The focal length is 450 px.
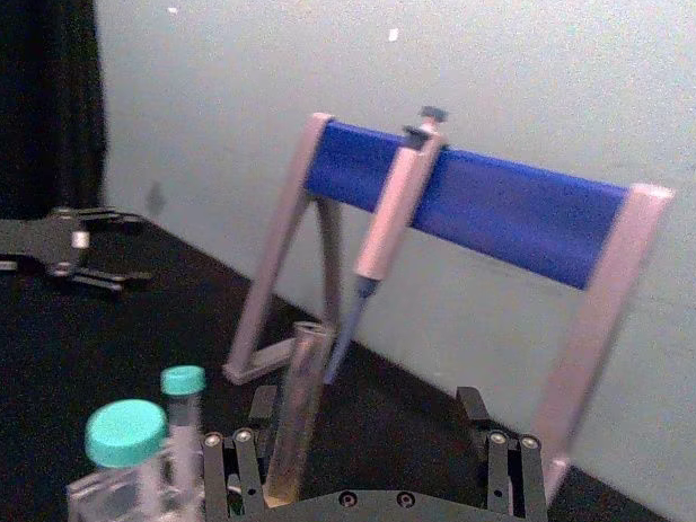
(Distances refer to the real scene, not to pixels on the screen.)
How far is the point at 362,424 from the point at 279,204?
22.7cm

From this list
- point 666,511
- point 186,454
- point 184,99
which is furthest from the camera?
point 184,99

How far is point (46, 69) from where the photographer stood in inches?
33.31

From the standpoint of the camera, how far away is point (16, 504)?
0.29 metres

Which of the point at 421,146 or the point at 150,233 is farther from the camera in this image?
the point at 150,233

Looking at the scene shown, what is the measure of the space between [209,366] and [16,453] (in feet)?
0.58

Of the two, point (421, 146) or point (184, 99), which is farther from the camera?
point (184, 99)

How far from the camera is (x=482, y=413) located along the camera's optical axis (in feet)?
0.48

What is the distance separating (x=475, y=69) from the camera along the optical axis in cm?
41.8

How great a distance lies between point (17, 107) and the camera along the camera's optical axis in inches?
32.91

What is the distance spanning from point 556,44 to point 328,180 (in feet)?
0.74

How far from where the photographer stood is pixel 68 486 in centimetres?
31.3

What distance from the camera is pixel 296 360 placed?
0.22 metres

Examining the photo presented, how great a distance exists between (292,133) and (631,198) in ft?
1.39

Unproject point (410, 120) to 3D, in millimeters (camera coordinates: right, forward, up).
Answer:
(66, 472, 150)

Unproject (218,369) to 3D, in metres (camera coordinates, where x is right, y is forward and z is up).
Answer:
(-0.137, 0.469, -0.115)

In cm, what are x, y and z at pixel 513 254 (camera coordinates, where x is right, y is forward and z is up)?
(11.4, 30.6, 0.5)

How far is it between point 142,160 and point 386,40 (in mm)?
572

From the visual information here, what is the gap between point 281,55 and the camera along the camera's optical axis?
1.873 feet

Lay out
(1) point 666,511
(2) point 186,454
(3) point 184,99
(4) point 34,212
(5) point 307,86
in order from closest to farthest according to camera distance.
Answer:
(2) point 186,454 → (1) point 666,511 → (5) point 307,86 → (3) point 184,99 → (4) point 34,212

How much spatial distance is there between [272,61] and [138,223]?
29.8 cm

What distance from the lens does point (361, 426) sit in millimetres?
426
